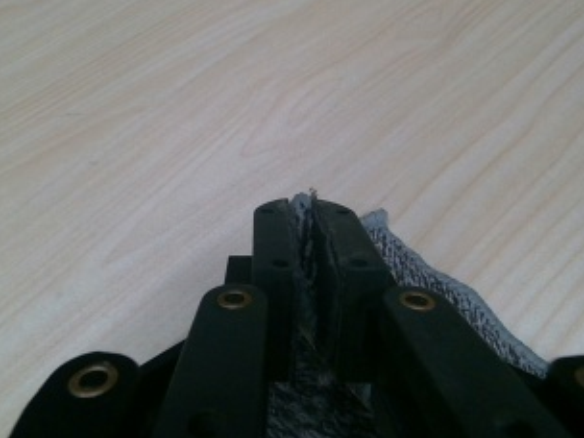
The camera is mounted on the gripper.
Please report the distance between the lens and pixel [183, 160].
The depth is 0.184 m.
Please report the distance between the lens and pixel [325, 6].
The depth is 0.221 m.
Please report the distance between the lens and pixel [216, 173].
The depth is 0.182 m.
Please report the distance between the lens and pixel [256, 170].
The depth is 0.183 m.
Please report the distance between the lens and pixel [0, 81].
The depth is 0.198 m.
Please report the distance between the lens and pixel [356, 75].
The depth is 0.204 m.
